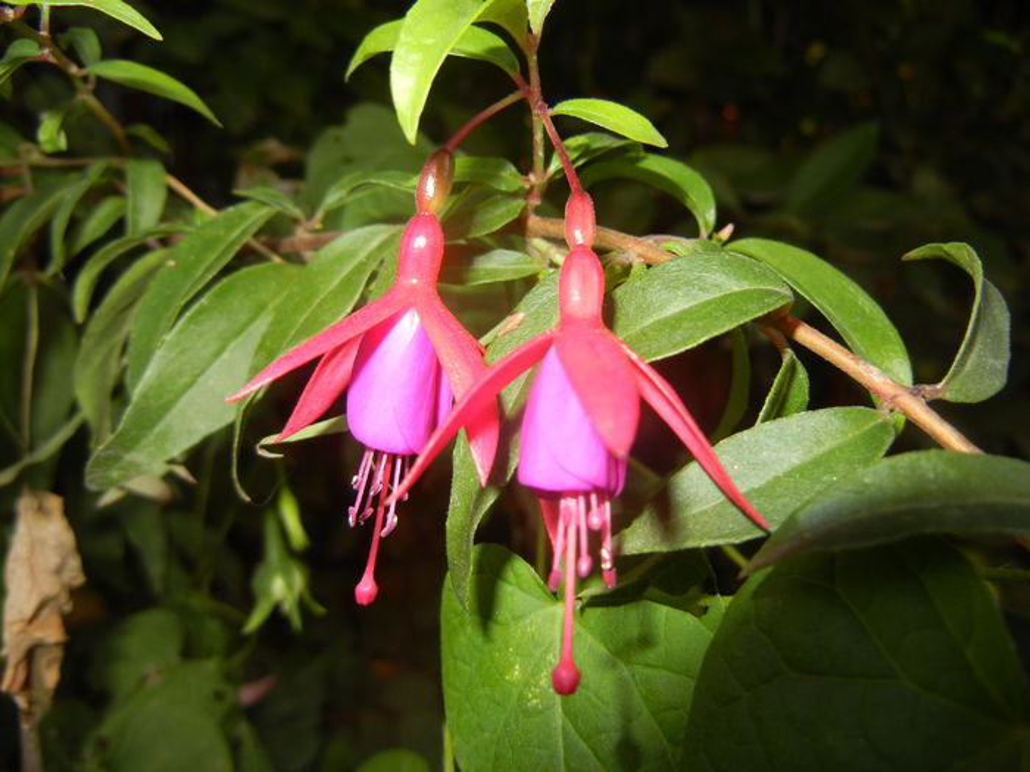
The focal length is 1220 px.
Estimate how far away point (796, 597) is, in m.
0.153
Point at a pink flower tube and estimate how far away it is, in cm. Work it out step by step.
Pixel: (579, 422)
Endpoints: (574, 687), (579, 193)
Apparent span = √((579 - 574)² + (687 - 193)²) = 494 px
Physical span ≈ 5.9 cm
Distance from the camera = focal length · physical span / apparent span = 1220 · 5.9 / 494 = 14.6 cm
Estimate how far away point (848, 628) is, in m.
0.151
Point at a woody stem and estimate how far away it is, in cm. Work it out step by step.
Pixel: (795, 334)
Endpoints: (534, 215), (976, 449)
Apparent span = √((976 - 534)² + (449 - 215)²) = 500 px
Physical span ≈ 7.2 cm
Distance from the camera = focal length · physical span / apparent span = 1220 · 7.2 / 500 = 17.6 cm
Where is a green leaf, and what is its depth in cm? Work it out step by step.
Pixel: (762, 478)
Endpoints: (621, 546), (886, 419)
Apparent span = √((886 - 621)² + (546 - 419)²) = 294 px
Physical span ≈ 3.9 cm
Distance from the camera = focal length · physical span / apparent span = 1220 · 3.9 / 294 = 16.2 cm
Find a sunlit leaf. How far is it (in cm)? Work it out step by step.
Pixel: (526, 656)
Endpoints: (443, 653), (690, 697)
Apparent span = √((690 - 443)² + (697 - 653)²) = 251 px
Physical span ≈ 3.8 cm
Distance from the camera = focal length · physical span / apparent span = 1220 · 3.8 / 251 = 18.5 cm
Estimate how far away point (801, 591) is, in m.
0.154
